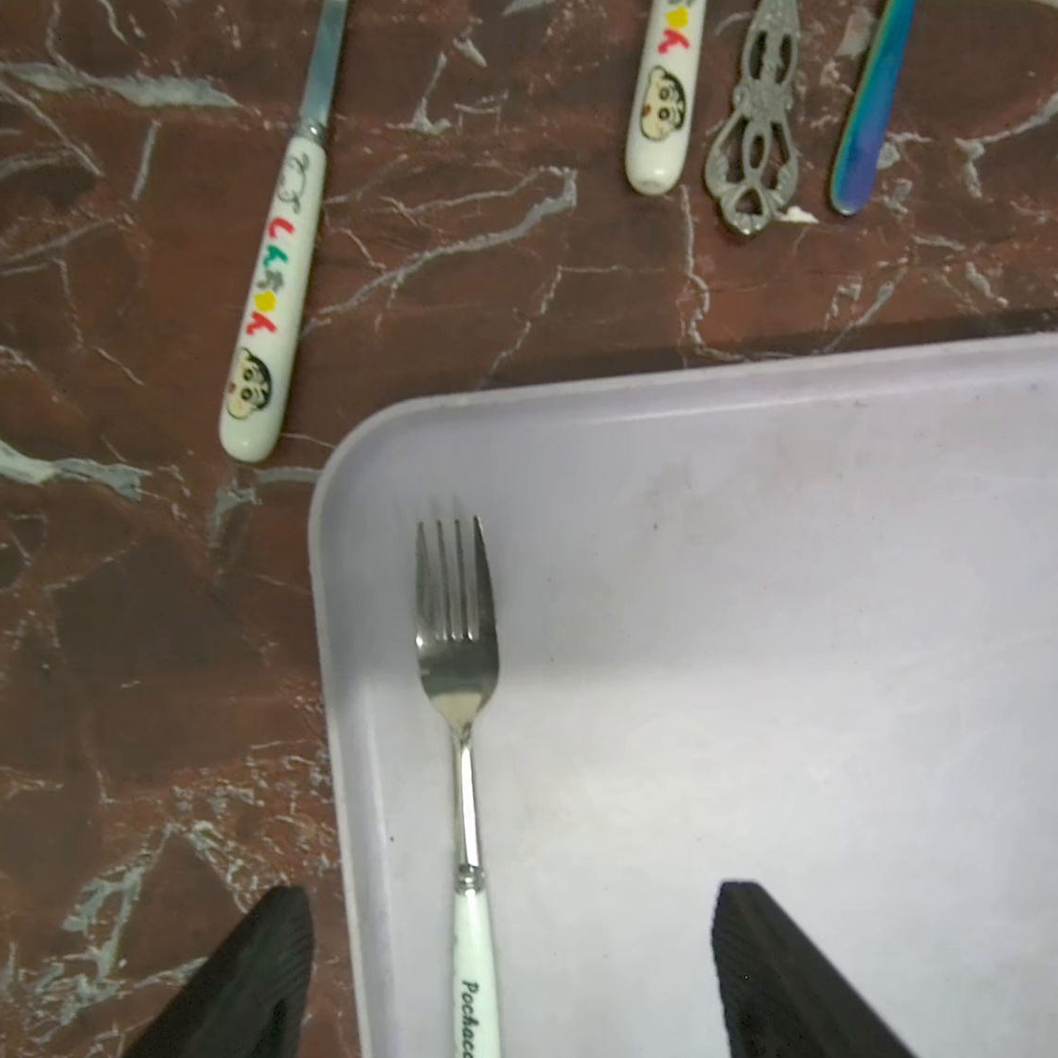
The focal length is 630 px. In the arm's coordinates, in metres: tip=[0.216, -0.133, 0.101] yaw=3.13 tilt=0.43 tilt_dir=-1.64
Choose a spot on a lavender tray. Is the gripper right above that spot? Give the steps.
Lavender tray: at (976, 626)
Going straight down, the gripper lands at: (503, 724)
Offset right in the picture ≈ 0.137 m
Offset up in the picture ≈ 0.026 m
Picture right, in the arm's axes = (cos(yaw), sin(yaw)) = (cos(3.13), sin(3.13)) = (-1.000, 0.012)
Picture up, in the arm's axes = (-sin(yaw), cos(yaw)) = (-0.012, -1.000)
Move = offset right × picture right + offset up × picture up = 0.137 × (-1.000, 0.012) + 0.026 × (-0.012, -1.000) = (-0.137, -0.024) m
Goal = tip + move = (0.216, -0.133) + (-0.137, -0.024) = (0.079, -0.157) m
Distance to move = √((-0.137)² + (-0.024)²) = 0.139 m
Lined up (within 0.02 m)? 0.139 ≥ 0.02, so no
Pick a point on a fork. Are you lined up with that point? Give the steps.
Fork: at (459, 675)
Going straight down, the gripper lands at: (503, 724)
Offset right in the picture ≈ -0.012 m
Offset up in the picture ≈ 0.014 m
Picture right, in the arm's axes = (cos(yaw), sin(yaw)) = (cos(3.13), sin(3.13)) = (-1.000, 0.012)
Picture up, in the arm's axes = (-sin(yaw), cos(yaw)) = (-0.012, -1.000)
Move = offset right × picture right + offset up × picture up = -0.012 × (-1.000, 0.012) + 0.014 × (-0.012, -1.000) = (0.012, -0.014) m
Goal = tip + move = (0.216, -0.133) + (0.012, -0.014) = (0.228, -0.147) m
Distance to move = √(0.012² + (-0.014)²) = 0.018 m
Lined up (within 0.02 m)? 0.018 < 0.02, so yes
